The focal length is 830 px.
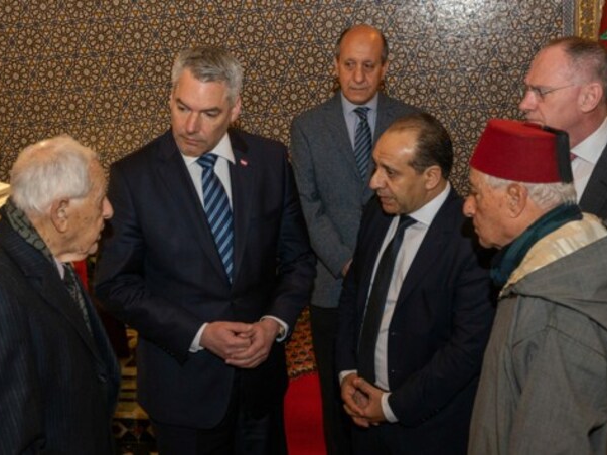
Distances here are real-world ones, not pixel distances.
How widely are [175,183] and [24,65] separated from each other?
4.02 meters

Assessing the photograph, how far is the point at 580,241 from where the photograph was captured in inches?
80.6

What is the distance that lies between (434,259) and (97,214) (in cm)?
114

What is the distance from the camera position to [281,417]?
3405mm

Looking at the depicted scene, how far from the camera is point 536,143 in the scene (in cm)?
223

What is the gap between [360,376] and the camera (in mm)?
3057

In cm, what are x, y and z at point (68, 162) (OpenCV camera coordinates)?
(-66, -18, 234)

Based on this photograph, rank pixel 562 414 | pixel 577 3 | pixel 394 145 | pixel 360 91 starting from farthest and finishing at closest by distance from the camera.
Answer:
pixel 577 3 → pixel 360 91 → pixel 394 145 → pixel 562 414

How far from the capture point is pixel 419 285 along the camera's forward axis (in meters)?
2.84

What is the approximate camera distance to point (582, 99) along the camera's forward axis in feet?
9.61

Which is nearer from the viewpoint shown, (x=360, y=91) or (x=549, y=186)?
(x=549, y=186)

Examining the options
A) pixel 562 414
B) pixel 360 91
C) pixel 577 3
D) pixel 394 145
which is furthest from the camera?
pixel 577 3

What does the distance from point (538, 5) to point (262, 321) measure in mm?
3761

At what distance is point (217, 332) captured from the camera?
9.81ft

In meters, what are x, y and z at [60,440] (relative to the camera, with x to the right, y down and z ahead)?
(-0.67, 0.59, 2.30)

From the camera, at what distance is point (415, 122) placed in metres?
2.96

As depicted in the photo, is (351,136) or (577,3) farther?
(577,3)

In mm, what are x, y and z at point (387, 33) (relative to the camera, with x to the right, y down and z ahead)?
(607, -1409, 6005)

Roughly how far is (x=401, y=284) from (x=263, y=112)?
3.59 meters

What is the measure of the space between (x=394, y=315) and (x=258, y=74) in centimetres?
367

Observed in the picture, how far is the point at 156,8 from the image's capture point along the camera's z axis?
6.23 metres

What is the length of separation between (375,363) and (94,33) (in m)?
4.33

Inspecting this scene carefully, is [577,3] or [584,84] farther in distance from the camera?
[577,3]
